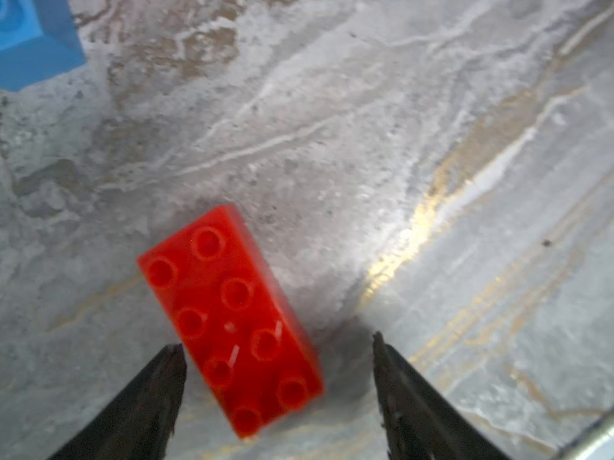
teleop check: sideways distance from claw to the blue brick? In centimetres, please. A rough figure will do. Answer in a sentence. Measured sideways from the fingers, the position of the blue brick is 8 cm to the left.
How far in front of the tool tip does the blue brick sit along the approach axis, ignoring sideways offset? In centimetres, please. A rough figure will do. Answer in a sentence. The forward distance from the fingertips along the gripper's axis to the blue brick is 3 cm.
